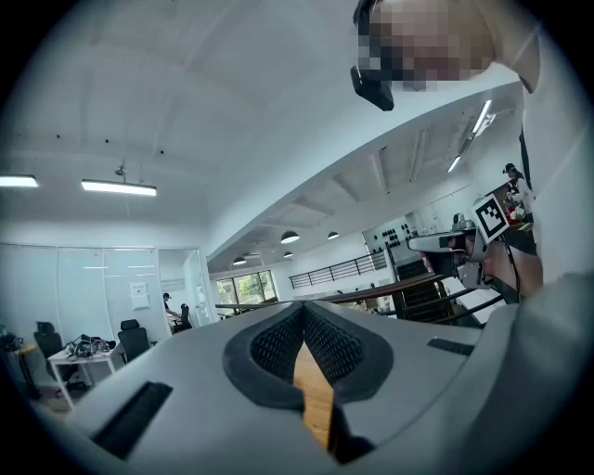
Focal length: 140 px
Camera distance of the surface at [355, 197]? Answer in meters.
6.333 m
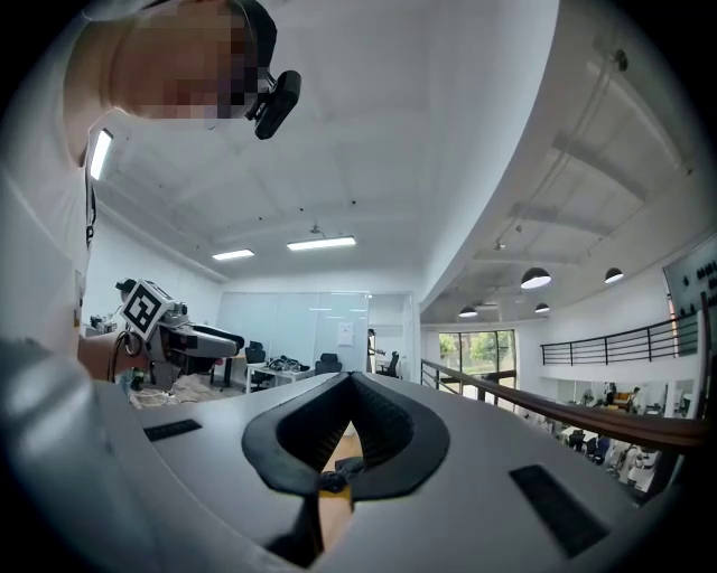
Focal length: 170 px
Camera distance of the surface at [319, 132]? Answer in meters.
1.716 m
